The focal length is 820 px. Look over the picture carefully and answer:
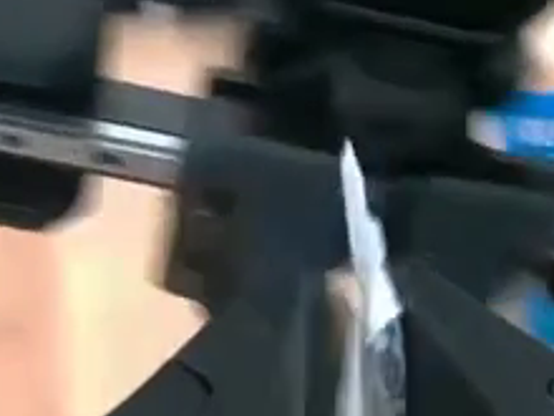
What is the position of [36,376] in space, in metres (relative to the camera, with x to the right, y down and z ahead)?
(-0.094, 0.066, 0.326)

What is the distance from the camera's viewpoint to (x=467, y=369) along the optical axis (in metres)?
0.075

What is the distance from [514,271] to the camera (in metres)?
0.154

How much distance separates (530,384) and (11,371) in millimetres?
290

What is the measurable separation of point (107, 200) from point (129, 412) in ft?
1.121

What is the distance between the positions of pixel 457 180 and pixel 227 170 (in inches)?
1.64

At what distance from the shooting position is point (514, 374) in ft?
0.240

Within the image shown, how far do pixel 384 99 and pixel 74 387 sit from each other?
0.216 metres

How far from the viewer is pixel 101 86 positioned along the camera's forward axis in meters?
0.158

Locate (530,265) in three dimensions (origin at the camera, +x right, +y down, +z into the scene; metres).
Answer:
(0.047, 0.011, 0.154)

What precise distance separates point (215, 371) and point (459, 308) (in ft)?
0.098

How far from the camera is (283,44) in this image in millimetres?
157

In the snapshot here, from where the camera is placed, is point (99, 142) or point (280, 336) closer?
point (280, 336)

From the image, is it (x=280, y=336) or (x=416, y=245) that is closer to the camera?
(x=280, y=336)

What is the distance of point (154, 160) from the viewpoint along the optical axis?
0.158 metres

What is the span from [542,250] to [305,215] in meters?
0.046

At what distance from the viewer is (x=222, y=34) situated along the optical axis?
0.508 meters

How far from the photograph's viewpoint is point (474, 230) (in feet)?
0.487

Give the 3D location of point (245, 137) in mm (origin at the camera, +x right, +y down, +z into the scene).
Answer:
(-6, -13, 147)

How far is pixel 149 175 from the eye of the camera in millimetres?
162
